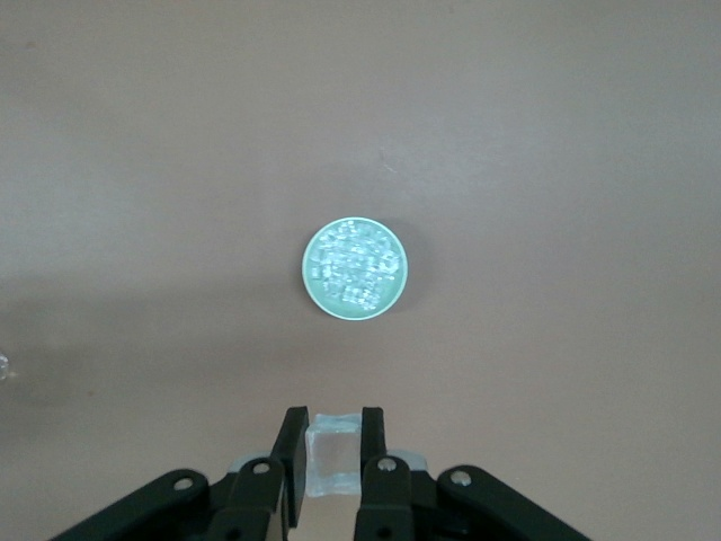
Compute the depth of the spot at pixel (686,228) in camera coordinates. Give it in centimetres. roughly 60.6 cm
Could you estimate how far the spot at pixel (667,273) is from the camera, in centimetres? roughly 61.4 cm
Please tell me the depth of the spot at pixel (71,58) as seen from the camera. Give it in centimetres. roughly 58.1 cm
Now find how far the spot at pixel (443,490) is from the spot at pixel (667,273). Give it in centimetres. roughly 65.6 cm
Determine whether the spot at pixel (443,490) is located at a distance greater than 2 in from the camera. yes
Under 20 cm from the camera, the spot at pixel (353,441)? yes
